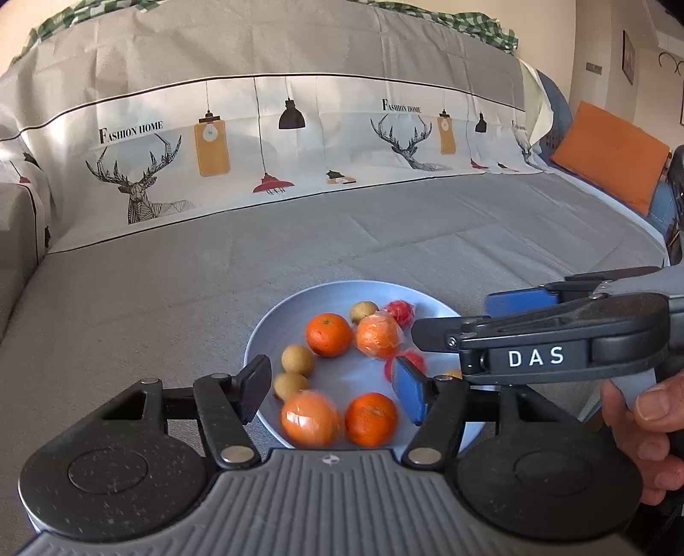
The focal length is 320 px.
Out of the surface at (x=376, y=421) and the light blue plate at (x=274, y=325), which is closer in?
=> the surface at (x=376, y=421)
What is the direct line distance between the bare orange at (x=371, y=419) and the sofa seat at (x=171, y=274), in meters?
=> 0.291 m
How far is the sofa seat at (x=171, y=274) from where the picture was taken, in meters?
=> 0.353 m
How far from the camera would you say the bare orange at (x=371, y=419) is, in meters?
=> 0.192 m
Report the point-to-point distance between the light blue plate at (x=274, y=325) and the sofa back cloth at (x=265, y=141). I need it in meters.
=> 0.448 m
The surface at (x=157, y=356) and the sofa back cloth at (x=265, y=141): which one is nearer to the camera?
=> the surface at (x=157, y=356)
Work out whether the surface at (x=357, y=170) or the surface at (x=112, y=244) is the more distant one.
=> the surface at (x=357, y=170)
